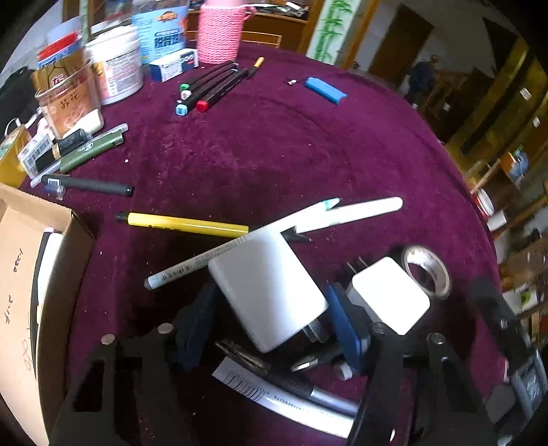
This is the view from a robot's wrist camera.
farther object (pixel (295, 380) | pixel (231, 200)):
pixel (231, 200)
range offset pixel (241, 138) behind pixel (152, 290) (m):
0.08
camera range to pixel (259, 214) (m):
0.16
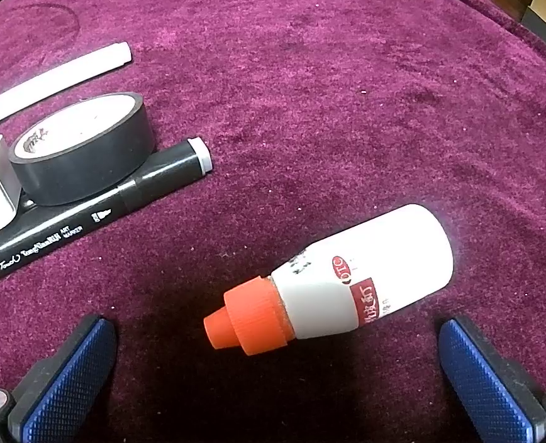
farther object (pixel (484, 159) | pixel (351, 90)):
pixel (351, 90)
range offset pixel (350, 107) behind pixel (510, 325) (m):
0.06
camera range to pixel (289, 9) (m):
0.23
